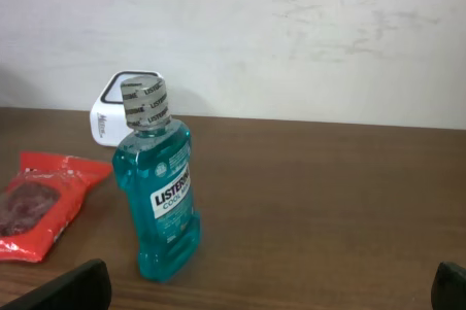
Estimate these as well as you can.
> Camera view: the packet seen at (x=9, y=231) left or right of the gripper?
left
> fingertips to the packet seen at (x=9, y=231), forward component along the gripper's axis only? Use millimetres. A rough figure will do.
178 mm
